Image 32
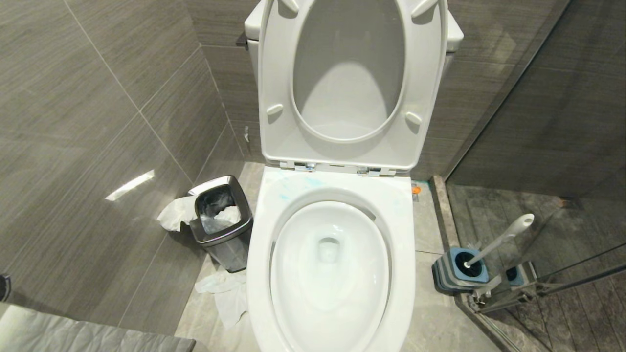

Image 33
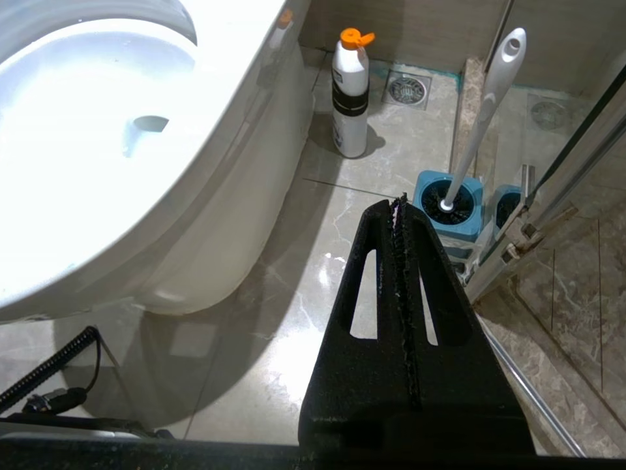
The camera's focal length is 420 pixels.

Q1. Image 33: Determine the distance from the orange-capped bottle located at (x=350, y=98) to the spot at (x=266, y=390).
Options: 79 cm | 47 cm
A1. 47 cm

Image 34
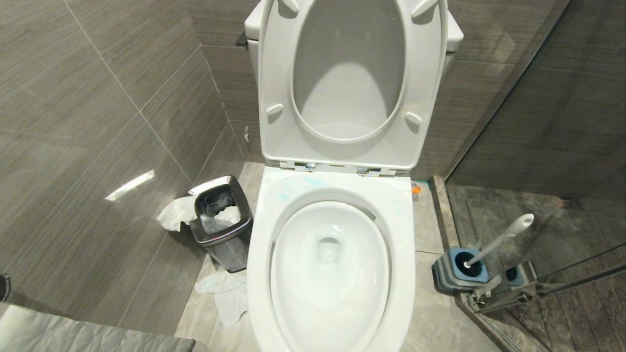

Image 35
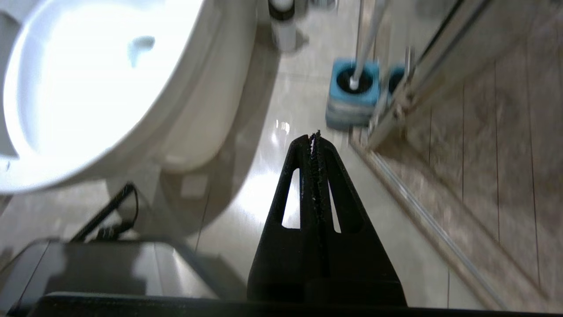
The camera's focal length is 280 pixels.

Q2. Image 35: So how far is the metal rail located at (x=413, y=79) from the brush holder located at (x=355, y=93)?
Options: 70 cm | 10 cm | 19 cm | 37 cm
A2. 19 cm

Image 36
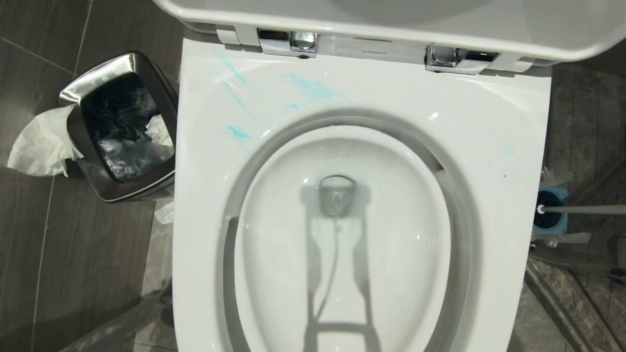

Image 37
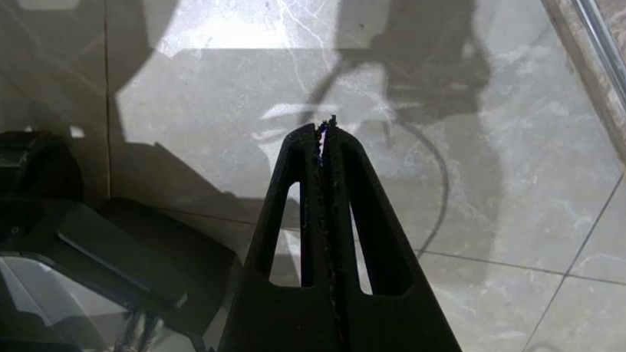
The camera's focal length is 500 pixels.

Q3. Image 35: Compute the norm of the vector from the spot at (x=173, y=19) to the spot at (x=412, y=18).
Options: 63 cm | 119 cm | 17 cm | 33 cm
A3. 63 cm

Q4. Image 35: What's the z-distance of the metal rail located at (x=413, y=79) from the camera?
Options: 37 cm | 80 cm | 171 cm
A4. 37 cm

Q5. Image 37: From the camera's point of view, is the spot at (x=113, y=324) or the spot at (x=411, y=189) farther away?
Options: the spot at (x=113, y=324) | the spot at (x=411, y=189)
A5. the spot at (x=411, y=189)

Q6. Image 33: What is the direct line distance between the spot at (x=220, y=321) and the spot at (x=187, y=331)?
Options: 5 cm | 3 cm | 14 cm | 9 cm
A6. 5 cm

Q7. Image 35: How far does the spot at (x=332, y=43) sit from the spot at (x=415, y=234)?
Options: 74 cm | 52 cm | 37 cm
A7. 52 cm

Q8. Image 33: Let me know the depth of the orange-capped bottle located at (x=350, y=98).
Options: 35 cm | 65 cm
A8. 65 cm

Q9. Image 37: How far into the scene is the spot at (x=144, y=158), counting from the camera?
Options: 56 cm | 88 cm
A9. 56 cm

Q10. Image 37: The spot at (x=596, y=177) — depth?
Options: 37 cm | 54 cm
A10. 54 cm

